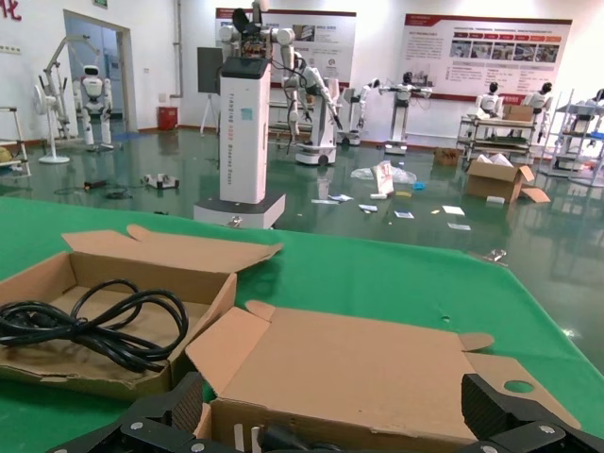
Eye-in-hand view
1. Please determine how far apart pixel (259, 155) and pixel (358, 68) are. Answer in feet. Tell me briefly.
The distance of pixel (259, 155) from pixel (358, 68) is about 15.7 ft.
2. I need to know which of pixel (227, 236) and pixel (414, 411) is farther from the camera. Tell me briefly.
Comparing pixel (227, 236) with pixel (414, 411), the object at greater depth is pixel (227, 236).
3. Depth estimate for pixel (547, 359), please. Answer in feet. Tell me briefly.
The camera is separated from pixel (547, 359) by 1.5 ft.
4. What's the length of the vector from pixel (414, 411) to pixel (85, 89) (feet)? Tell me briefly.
Measured in 3D, the distance from pixel (414, 411) to pixel (85, 89) is 21.0 ft.
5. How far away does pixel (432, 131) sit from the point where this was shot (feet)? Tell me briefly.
Pixel (432, 131) appears at a camera distance of 21.5 ft.
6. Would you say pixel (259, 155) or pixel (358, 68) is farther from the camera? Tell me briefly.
Between pixel (259, 155) and pixel (358, 68), the one lying at greater depth is pixel (358, 68).
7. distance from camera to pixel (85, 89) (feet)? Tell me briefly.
The depth of pixel (85, 89) is 17.5 ft.
